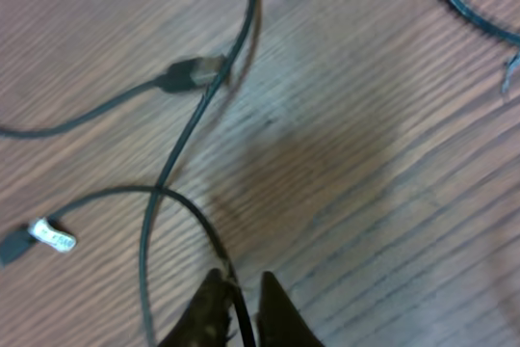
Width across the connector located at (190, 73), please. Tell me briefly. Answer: About 1.4 centimetres, judging by the image.
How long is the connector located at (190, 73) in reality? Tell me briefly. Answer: close to 3.2 centimetres
